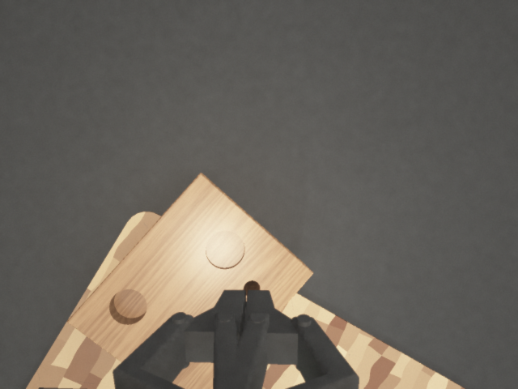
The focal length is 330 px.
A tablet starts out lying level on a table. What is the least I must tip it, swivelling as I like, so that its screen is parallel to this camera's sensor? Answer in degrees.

8

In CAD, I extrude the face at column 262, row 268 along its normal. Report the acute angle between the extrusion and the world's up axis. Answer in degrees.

0

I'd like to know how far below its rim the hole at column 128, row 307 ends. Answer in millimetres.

8

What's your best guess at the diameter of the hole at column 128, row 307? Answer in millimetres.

19

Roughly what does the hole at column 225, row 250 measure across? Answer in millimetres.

21

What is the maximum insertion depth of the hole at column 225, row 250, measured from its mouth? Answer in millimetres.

3

